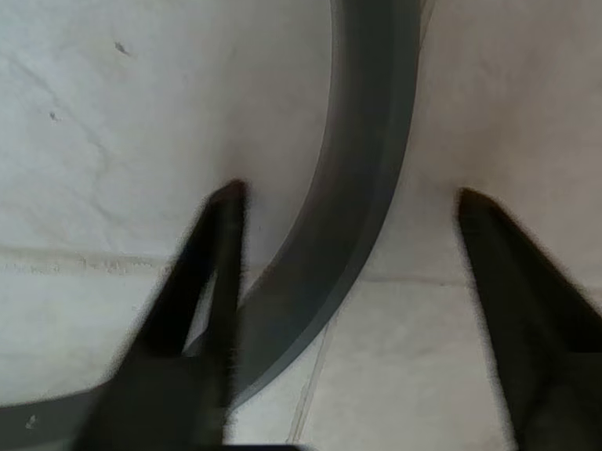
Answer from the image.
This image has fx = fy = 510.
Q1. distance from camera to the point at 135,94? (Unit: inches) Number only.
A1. 4

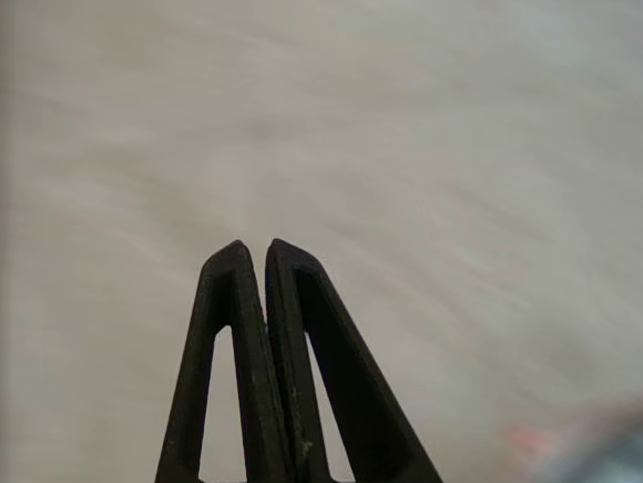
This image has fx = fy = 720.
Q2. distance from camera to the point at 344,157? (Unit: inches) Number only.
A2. 32

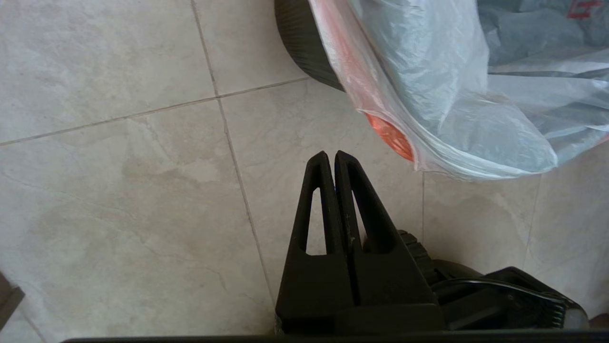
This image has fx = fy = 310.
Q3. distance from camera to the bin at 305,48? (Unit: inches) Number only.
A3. 12

